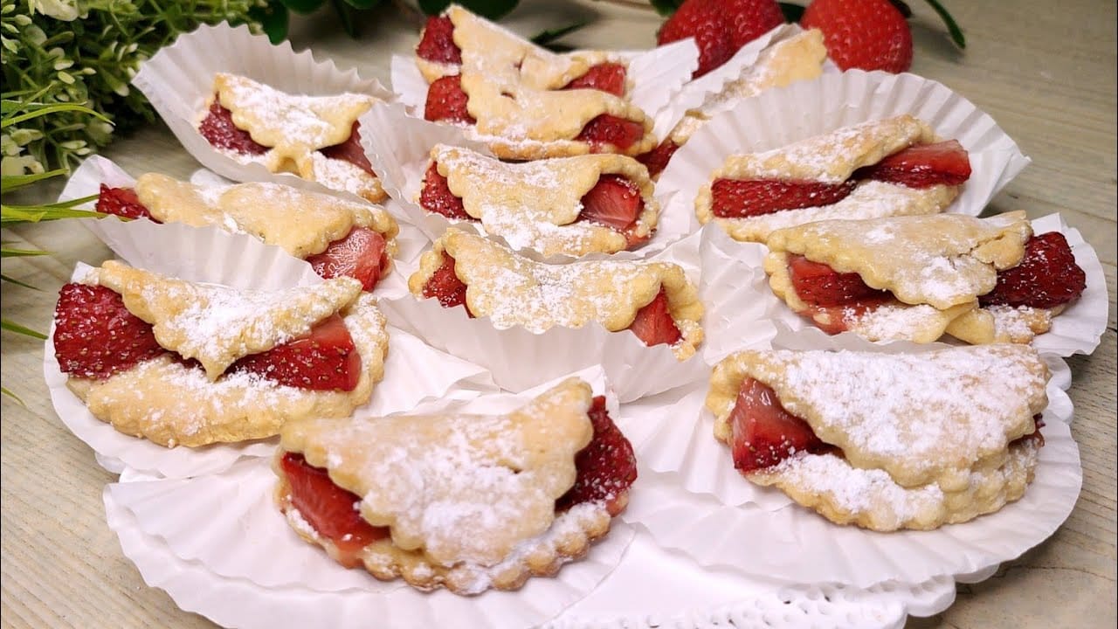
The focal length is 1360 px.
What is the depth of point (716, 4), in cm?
45.9
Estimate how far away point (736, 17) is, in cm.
45.5
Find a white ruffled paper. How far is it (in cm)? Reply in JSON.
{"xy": [599, 343], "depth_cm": 31.9}
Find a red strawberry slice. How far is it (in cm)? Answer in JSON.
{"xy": [771, 196], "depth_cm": 37.4}
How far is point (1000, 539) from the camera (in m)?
0.296
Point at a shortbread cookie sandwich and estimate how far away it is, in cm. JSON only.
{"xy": [458, 489], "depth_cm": 28.3}
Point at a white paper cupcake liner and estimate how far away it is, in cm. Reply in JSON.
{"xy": [846, 111], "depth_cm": 39.9}
